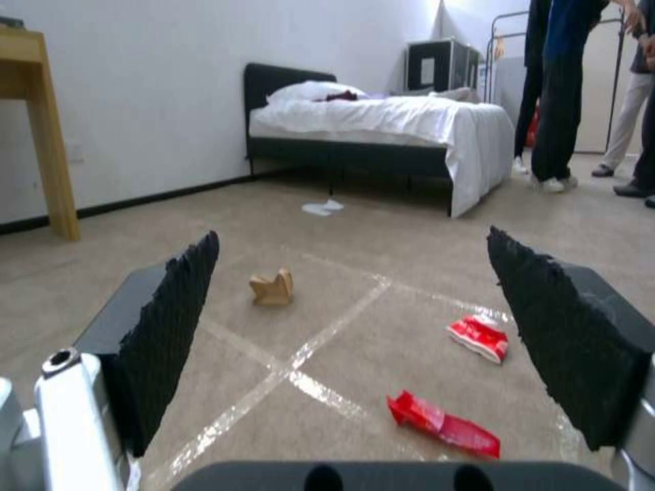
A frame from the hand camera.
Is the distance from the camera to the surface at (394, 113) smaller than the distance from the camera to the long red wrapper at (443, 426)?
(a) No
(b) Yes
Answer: a
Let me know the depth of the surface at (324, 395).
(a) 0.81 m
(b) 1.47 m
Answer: a
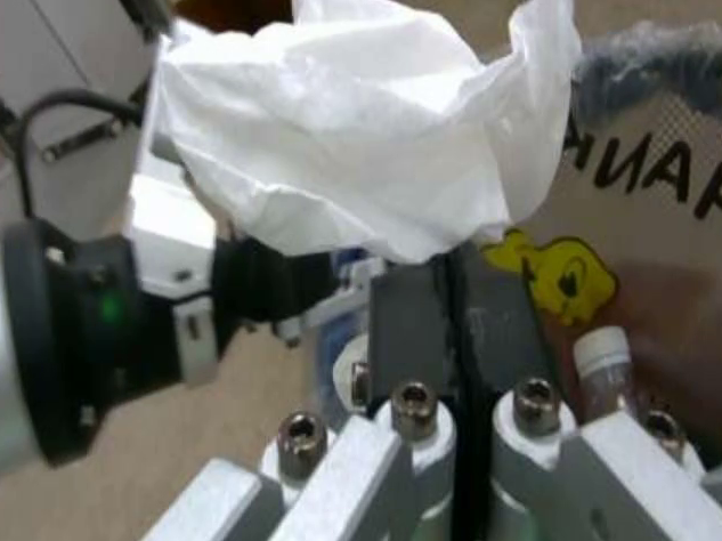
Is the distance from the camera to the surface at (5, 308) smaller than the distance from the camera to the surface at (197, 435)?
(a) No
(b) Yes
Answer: b
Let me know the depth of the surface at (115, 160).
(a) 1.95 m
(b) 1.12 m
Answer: a
